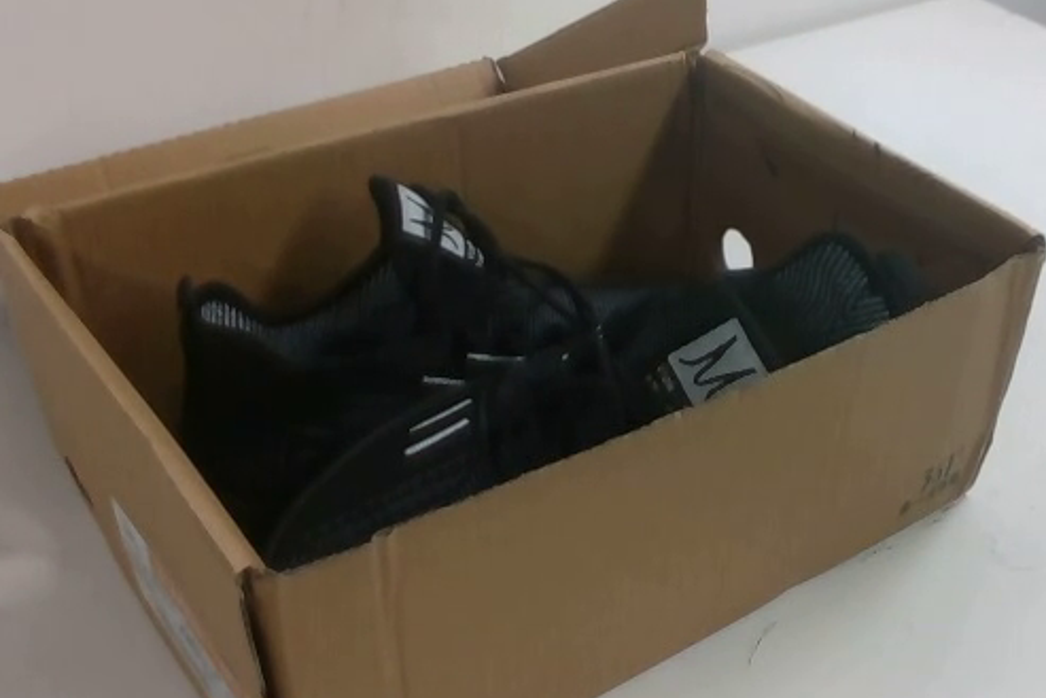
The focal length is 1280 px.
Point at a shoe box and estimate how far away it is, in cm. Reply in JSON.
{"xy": [361, 675], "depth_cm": 36.9}
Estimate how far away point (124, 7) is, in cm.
66.9
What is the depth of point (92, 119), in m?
0.695
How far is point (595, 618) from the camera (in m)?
0.430
